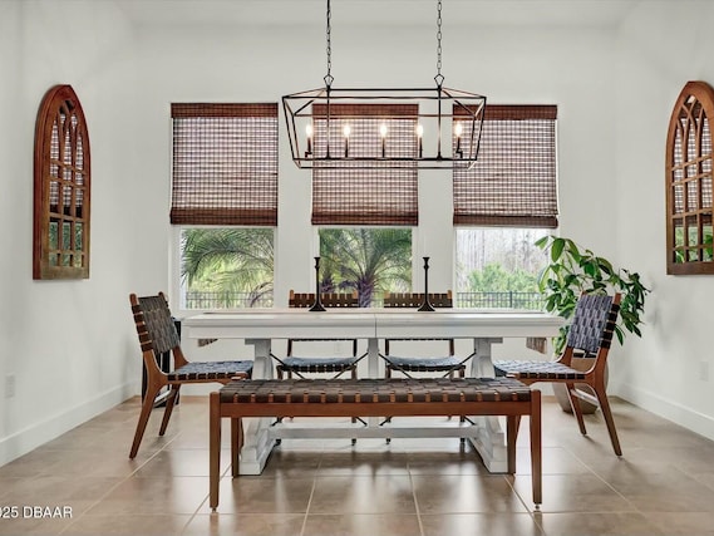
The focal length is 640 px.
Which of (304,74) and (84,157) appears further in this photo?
(304,74)

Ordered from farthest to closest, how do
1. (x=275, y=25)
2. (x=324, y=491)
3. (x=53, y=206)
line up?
(x=275, y=25) → (x=53, y=206) → (x=324, y=491)

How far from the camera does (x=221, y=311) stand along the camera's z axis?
13.2ft

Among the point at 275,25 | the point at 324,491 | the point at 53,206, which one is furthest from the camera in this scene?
the point at 275,25

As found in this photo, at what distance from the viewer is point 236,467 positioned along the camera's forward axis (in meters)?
3.21

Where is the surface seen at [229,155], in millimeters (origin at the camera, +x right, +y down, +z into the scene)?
(-1118, -988, 5618)

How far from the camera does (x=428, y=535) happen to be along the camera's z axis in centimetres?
245

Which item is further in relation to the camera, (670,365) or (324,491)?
(670,365)

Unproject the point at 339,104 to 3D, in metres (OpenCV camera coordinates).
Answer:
(-0.15, -1.42, 5.57)

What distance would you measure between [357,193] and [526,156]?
5.00ft

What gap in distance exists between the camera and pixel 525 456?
3.54 meters

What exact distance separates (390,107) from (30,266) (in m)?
3.17

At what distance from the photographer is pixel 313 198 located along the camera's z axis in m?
5.56

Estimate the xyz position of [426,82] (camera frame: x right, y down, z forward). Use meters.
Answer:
(0.60, -1.61, 5.54)

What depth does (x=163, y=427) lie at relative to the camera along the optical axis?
13.2 ft

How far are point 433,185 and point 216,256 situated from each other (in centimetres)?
201

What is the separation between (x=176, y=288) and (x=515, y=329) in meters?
3.37

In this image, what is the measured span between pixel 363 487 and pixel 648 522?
4.06ft

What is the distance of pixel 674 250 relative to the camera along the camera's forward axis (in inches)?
171

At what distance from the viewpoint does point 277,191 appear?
5.57 m

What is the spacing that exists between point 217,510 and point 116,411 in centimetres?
240

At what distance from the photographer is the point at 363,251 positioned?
5.65 meters

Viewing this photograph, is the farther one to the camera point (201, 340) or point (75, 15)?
point (75, 15)
